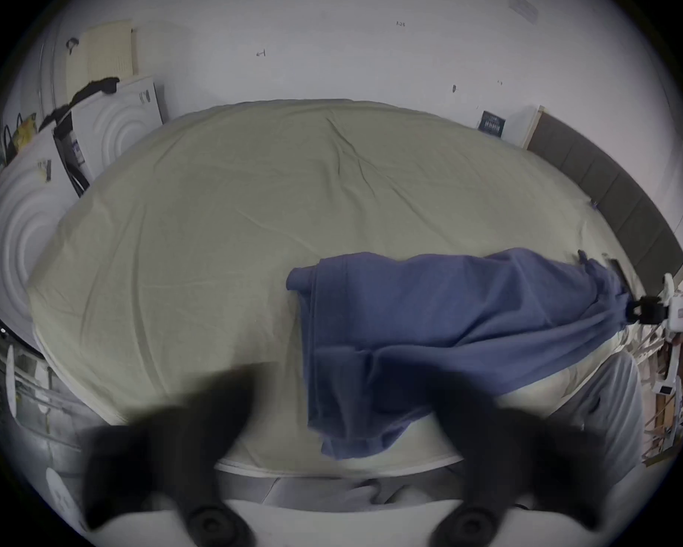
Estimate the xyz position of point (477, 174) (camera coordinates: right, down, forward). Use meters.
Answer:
(0.310, -0.225, 0.381)

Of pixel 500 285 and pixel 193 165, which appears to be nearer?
pixel 500 285

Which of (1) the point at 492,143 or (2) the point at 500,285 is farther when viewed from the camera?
(1) the point at 492,143

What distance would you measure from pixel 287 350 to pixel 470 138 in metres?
0.890

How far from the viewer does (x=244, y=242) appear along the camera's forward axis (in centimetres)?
23.2

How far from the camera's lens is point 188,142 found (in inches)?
20.04

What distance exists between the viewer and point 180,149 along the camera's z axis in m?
0.478

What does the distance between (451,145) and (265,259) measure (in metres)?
0.597

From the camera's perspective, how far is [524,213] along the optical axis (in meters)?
0.311

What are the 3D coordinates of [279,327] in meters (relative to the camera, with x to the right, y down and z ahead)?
(-0.054, 0.047, 0.175)

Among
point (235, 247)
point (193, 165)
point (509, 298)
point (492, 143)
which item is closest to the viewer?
point (509, 298)

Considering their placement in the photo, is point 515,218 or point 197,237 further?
point 515,218

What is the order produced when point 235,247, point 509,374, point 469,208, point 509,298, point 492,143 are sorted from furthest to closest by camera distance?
point 492,143 → point 469,208 → point 235,247 → point 509,298 → point 509,374

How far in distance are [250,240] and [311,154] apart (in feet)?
0.822

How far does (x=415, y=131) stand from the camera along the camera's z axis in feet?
1.760

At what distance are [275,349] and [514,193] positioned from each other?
1.805 feet

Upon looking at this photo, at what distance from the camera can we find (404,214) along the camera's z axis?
0.270 meters

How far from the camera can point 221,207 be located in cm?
27.4

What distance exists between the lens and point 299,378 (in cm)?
15.0

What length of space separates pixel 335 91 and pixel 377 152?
29.95 inches

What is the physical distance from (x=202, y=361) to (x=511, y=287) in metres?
0.313

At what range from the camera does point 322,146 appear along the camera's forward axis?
40.5cm

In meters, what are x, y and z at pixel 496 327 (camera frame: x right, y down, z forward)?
(0.147, 0.052, 0.162)
